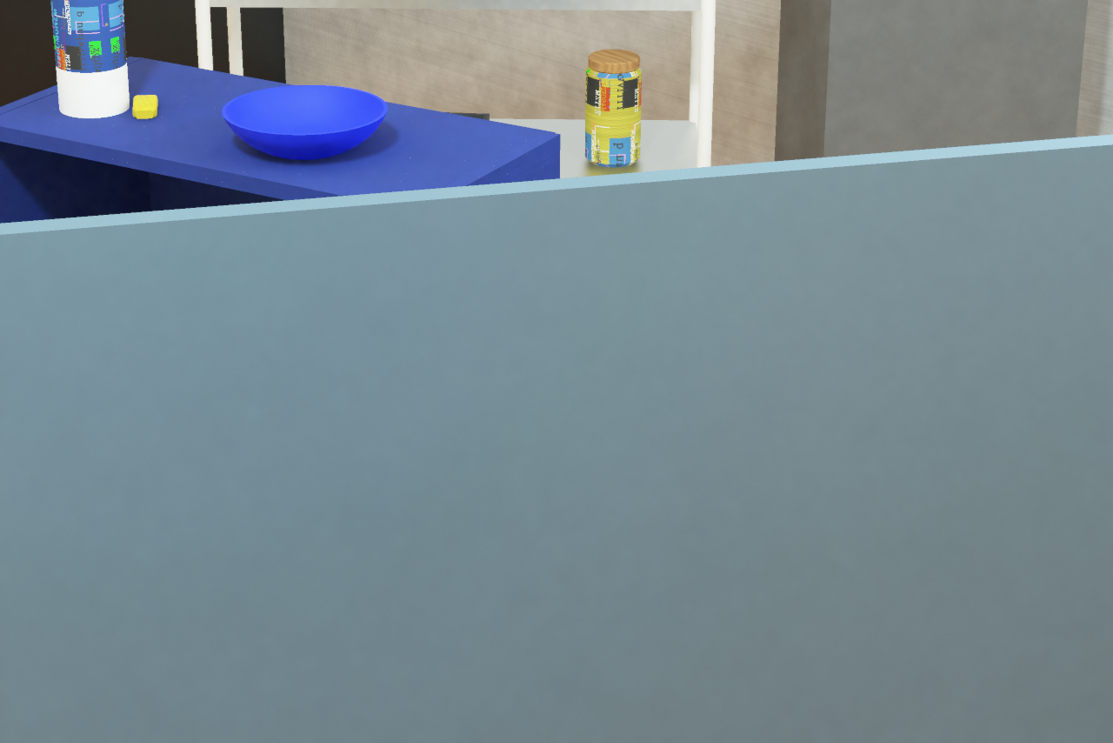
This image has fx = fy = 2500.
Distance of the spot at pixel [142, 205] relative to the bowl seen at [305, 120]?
~0.30 m
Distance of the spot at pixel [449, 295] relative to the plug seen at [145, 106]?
~0.64 m
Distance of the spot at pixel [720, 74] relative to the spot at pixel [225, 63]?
~1.46 m
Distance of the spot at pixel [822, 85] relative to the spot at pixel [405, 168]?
~2.15 m
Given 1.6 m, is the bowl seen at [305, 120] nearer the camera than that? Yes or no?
no
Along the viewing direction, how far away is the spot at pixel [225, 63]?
~6.02 m
